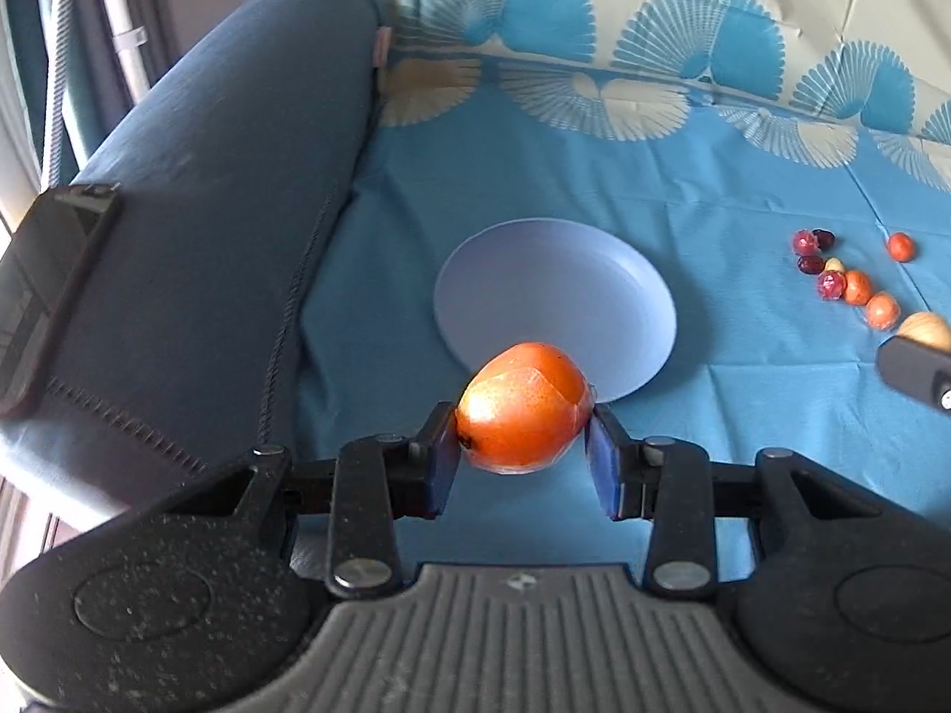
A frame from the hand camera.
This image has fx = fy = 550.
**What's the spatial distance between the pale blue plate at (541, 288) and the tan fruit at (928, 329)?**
About 0.345 metres, straight-line.

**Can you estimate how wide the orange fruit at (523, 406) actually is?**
Maybe 0.038 metres.

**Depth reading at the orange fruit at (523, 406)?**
About 0.134 metres.

